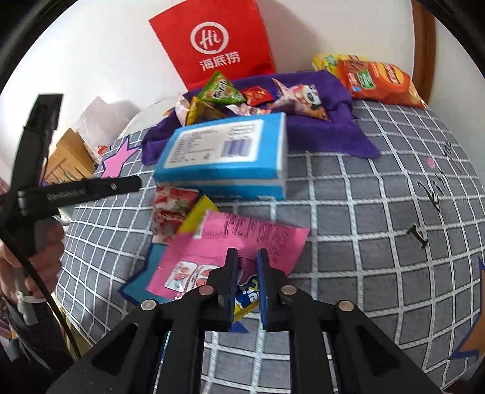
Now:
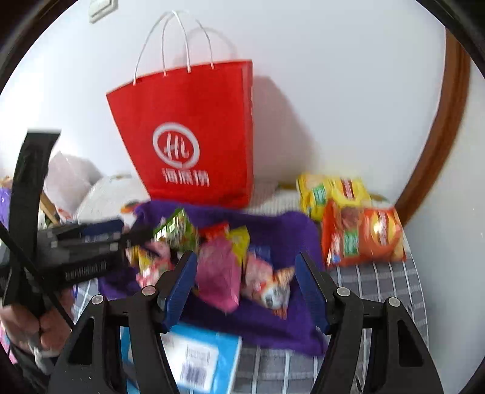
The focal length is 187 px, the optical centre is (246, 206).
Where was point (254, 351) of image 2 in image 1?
[303, 154]
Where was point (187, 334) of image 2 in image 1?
[230, 122]
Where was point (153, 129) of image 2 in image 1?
[190, 30]
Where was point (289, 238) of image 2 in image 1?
[313, 83]
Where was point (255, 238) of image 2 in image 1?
hidden
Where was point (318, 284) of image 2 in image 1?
on the gripper
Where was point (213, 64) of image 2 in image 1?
out of view
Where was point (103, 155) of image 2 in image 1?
[140, 88]
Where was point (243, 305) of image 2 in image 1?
hidden
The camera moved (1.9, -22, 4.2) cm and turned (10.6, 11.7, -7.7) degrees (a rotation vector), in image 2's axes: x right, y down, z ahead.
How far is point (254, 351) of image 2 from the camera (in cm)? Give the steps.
In image 1: (303, 154)
Lens distortion: too large to triangulate
Depth ≈ 20.5 cm
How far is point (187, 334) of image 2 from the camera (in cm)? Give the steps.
In image 1: (230, 122)
Lens distortion: too large to triangulate
Depth ≈ 17.4 cm
